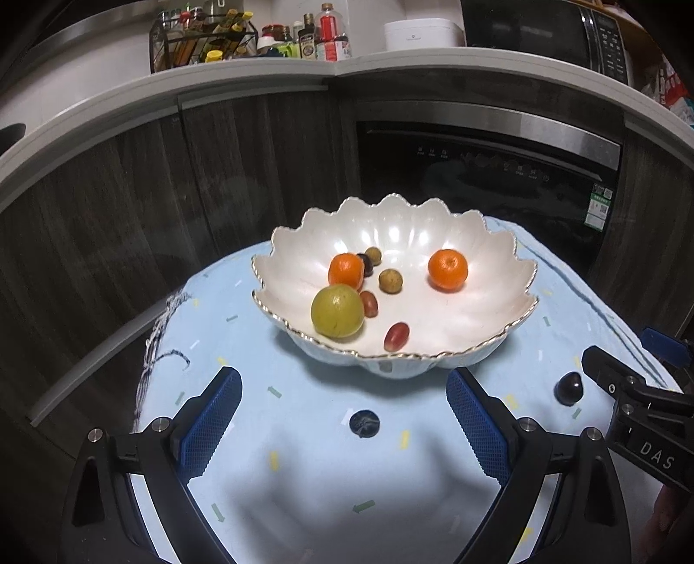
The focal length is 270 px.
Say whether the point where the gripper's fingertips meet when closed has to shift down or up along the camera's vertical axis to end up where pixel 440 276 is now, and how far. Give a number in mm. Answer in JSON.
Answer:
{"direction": "up", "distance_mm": 56}

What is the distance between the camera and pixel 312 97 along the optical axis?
48.0 centimetres

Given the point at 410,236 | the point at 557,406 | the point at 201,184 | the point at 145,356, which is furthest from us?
the point at 201,184

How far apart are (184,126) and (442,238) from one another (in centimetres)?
44.8

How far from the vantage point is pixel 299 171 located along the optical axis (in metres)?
0.550

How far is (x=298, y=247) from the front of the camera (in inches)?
12.49

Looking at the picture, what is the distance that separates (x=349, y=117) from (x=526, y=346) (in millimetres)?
618

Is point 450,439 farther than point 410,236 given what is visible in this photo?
No

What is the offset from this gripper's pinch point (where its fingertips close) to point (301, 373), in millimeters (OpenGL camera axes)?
(-37, -33, -95)

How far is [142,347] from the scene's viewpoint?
39.7cm

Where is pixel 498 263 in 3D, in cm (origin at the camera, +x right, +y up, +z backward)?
(17.7, 3.7, -26.6)

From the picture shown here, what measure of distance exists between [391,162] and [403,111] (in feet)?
0.425

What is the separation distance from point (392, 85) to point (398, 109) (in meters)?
0.059

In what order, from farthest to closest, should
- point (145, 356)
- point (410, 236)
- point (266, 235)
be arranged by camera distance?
1. point (266, 235)
2. point (410, 236)
3. point (145, 356)

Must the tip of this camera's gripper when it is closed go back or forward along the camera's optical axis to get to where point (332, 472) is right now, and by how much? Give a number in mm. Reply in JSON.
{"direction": "forward", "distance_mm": 24}

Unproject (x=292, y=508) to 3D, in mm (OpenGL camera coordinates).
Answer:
(-34, -142, -133)

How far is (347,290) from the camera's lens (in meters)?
0.232

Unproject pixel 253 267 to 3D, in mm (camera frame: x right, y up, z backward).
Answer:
(-87, 27, -247)

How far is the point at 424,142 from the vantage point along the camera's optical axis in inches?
18.84

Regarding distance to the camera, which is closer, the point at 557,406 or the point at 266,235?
the point at 557,406

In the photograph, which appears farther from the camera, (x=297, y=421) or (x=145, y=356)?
(x=145, y=356)

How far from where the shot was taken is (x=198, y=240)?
1.422 feet

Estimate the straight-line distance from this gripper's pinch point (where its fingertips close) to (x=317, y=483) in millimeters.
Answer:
96

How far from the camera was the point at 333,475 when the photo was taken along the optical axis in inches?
6.02

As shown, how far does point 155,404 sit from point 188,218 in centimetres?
33.4

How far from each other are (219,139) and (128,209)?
0.201 metres

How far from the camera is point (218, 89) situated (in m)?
0.324
